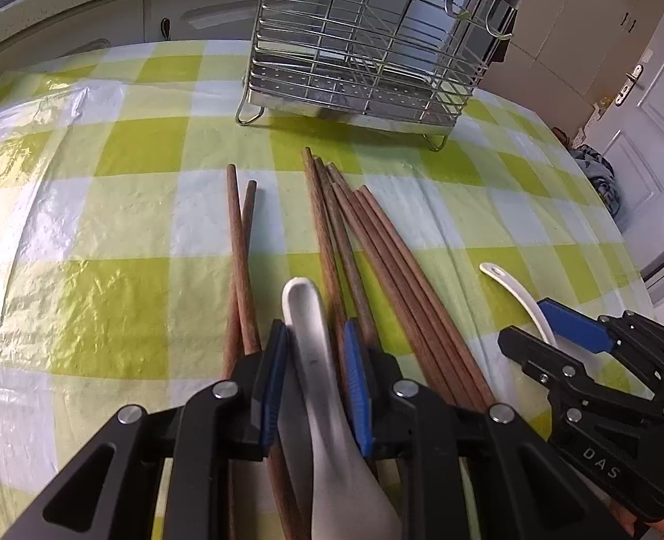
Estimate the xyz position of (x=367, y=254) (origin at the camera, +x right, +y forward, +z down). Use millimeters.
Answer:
(19, 165, -8)

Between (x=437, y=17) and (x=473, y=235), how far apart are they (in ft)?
1.865

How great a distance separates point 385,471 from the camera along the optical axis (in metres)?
0.114

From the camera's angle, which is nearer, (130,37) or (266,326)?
(266,326)

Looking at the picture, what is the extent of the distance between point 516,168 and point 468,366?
9.26 inches

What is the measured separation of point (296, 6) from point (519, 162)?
59.0cm

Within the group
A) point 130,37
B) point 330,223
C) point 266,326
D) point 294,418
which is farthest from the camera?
point 130,37

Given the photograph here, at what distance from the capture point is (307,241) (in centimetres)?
16.2

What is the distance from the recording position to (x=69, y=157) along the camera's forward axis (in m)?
0.145

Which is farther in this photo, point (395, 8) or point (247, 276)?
point (395, 8)

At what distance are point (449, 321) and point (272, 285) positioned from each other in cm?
9.0

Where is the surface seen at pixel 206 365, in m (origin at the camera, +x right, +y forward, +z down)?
(-0.050, 0.119, 0.039)

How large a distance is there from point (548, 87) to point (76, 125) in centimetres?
253.1

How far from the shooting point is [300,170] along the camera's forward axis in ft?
0.612

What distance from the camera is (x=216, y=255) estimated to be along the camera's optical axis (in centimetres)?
14.4

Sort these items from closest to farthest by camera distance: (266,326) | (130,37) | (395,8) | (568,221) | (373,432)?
(373,432)
(266,326)
(568,221)
(130,37)
(395,8)

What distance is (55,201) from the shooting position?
12.9 centimetres

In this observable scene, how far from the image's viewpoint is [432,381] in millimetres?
138

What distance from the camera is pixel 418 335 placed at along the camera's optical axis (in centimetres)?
14.7

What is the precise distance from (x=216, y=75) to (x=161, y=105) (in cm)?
6.2

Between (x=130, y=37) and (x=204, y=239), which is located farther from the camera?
(x=130, y=37)

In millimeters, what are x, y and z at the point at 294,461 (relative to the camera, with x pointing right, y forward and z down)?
(-13, 102, 71)

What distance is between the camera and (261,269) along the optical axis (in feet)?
0.483
